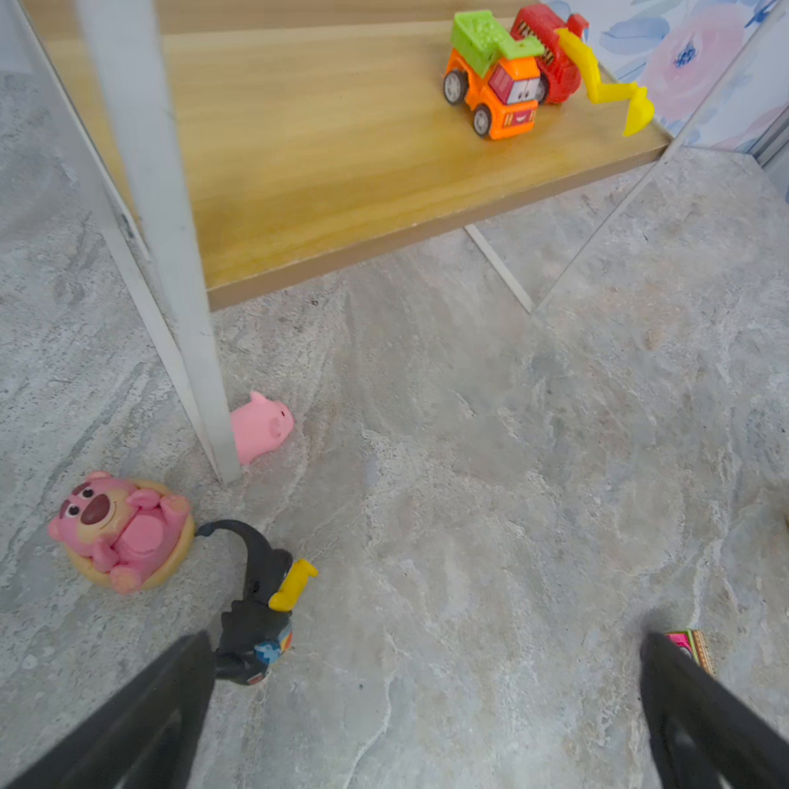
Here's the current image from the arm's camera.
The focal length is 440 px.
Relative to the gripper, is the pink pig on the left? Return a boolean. true
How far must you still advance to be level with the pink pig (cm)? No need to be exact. Estimated 17 cm.
